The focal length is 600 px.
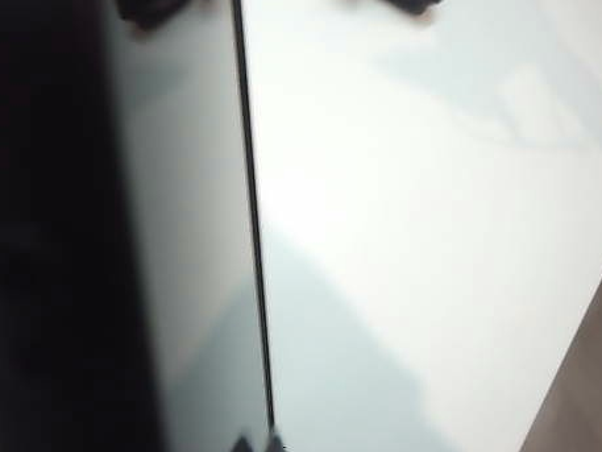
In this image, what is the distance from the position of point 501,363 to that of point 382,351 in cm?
8.9

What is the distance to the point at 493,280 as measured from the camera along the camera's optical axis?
1.180 ft

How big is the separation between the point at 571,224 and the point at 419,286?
19.6cm

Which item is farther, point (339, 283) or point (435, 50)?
point (435, 50)

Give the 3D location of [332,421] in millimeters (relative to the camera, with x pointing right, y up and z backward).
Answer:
(13, -81, -248)

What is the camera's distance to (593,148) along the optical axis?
1.775 ft

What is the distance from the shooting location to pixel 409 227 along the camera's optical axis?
332mm

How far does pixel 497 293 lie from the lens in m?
0.358

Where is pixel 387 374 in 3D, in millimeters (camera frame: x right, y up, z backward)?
(40, -69, -278)

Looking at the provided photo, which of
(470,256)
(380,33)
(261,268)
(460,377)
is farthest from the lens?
(380,33)

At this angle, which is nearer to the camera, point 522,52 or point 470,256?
point 470,256

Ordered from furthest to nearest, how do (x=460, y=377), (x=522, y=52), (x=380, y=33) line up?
(x=522, y=52)
(x=380, y=33)
(x=460, y=377)

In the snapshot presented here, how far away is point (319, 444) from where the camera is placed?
0.240 m

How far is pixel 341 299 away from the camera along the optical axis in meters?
0.279

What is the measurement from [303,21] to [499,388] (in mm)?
234

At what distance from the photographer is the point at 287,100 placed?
1.032ft

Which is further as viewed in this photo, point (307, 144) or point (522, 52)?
point (522, 52)

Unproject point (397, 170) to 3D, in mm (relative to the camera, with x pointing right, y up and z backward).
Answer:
(56, 32, -347)

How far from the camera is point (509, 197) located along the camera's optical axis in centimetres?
41.3

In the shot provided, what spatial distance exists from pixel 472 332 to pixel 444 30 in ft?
0.808

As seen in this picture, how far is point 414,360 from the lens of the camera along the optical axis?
0.292 metres

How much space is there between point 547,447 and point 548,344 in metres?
1.312

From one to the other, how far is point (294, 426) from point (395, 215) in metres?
0.137
